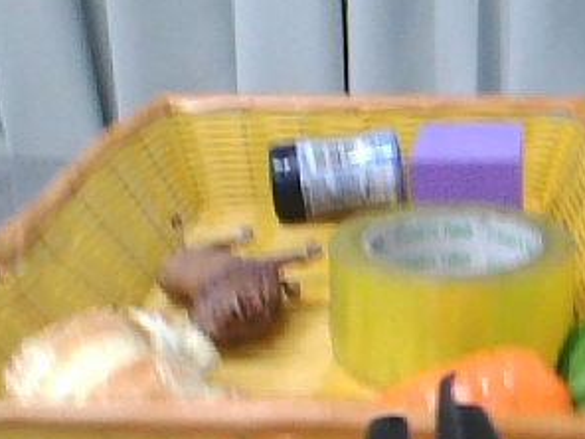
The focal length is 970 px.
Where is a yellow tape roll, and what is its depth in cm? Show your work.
Position in the image: (433, 283)
Edge pixels: (330, 307), (574, 268)
Size in the image = √((574 − 330)² + (307 − 268)²) = 247 px
Physical size ≈ 10.6 cm
Distance = focal length × physical size ÷ size in the image = 970 × 10.6 ÷ 247 = 41.6 cm
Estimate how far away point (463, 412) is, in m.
0.12
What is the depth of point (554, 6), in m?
0.75
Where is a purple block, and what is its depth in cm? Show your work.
Position in the image: (465, 163)
Edge pixels: (412, 164), (522, 164)
Size in the image = 522 − 412 = 110 px
Physical size ≈ 5.9 cm
Distance = focal length × physical size ÷ size in the image = 970 × 5.9 ÷ 110 = 52.0 cm
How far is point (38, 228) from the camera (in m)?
0.46
